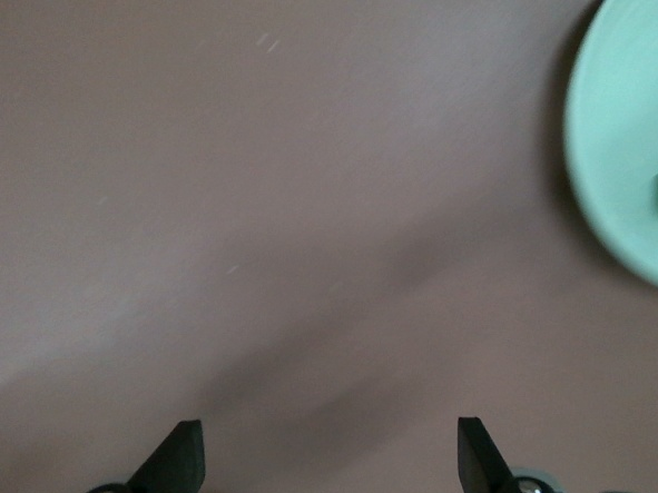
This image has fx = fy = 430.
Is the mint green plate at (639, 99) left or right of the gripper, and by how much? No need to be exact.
Right 17 centimetres.
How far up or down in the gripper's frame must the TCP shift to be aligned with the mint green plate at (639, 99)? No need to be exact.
Up 14 centimetres.
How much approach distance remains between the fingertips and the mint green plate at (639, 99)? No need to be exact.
9 centimetres.
